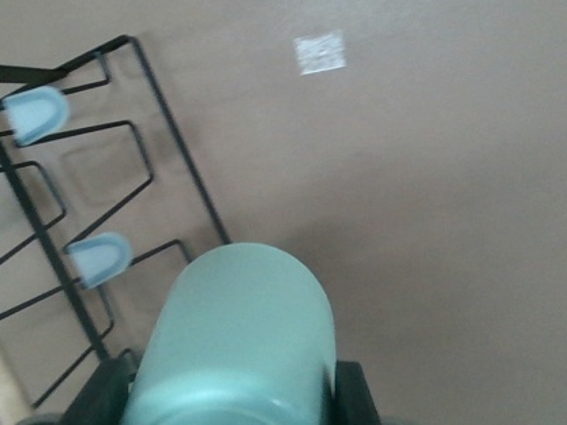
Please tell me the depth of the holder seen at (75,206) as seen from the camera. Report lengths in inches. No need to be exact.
The holder seen at (75,206) is at a depth of 15in.
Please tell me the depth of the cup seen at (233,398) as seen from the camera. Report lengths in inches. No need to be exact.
The cup seen at (233,398) is at a depth of 5in.
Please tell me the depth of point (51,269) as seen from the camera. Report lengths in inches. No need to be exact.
Point (51,269) is at a depth of 16in.
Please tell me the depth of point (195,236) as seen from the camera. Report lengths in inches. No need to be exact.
Point (195,236) is at a depth of 15in.
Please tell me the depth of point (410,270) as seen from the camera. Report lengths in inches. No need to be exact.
Point (410,270) is at a depth of 14in.
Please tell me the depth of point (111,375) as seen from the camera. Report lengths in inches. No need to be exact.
Point (111,375) is at a depth of 6in.
